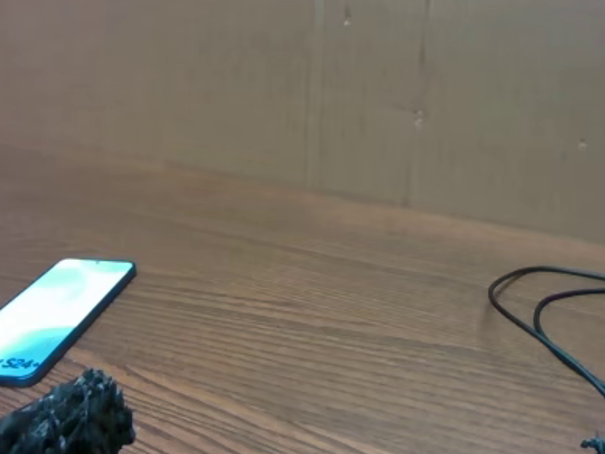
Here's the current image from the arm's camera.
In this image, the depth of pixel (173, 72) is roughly 75 cm.
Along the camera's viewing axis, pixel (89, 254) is 55 cm out.
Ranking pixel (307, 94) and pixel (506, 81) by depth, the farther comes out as pixel (307, 94).
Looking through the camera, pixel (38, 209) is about 66 cm away.
